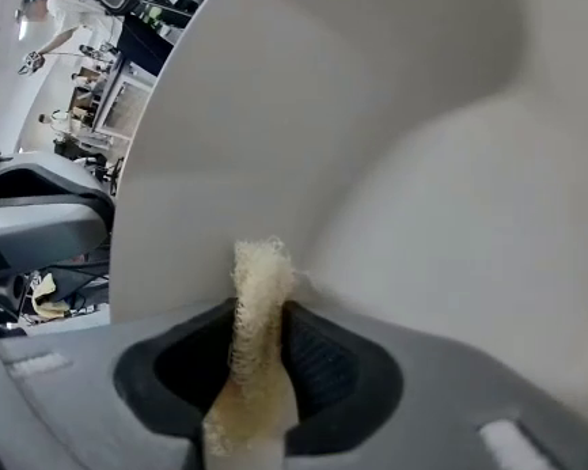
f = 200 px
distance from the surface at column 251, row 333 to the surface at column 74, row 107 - 504.7 cm.
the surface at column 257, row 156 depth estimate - 10.6 cm.
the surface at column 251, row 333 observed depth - 10.3 cm.
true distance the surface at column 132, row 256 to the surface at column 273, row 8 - 14.8 cm.
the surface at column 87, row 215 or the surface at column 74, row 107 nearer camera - The surface at column 87, row 215.
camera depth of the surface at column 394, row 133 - 10.2 cm.
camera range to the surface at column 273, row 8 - 6.3 cm.
